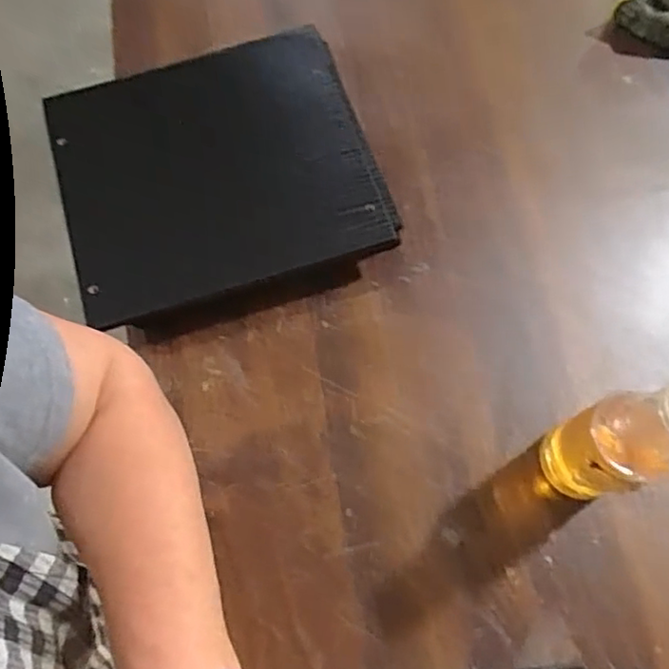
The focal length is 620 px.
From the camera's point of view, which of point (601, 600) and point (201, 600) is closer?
point (201, 600)

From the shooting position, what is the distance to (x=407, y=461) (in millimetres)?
518

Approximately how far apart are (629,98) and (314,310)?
398mm

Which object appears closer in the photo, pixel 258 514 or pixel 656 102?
pixel 258 514

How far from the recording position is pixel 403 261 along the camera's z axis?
0.583m

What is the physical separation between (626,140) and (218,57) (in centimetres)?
41.8

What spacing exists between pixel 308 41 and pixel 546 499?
48.8 centimetres

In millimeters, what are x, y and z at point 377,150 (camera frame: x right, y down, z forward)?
(44, -187, 629)

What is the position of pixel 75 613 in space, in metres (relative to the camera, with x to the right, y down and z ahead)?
(-0.140, 0.150, 0.333)

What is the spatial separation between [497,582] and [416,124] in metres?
0.438

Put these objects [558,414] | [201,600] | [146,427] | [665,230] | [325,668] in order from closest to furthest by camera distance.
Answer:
[201,600] < [146,427] < [325,668] < [558,414] < [665,230]

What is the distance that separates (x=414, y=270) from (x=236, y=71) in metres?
0.268

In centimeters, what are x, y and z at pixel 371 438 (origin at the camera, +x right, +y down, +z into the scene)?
(3.1, 8.8, 52.4)

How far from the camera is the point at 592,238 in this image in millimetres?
597

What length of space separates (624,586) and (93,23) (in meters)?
1.743

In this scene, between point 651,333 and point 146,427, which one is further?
point 651,333

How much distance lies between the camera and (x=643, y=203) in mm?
605

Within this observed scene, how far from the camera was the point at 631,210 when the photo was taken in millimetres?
604

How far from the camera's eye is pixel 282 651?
46.9 centimetres

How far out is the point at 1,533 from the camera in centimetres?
28.7

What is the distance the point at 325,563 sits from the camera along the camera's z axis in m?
0.493

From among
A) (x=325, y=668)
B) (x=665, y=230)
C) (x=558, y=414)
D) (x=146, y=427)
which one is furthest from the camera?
(x=665, y=230)

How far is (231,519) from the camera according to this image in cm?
50.3
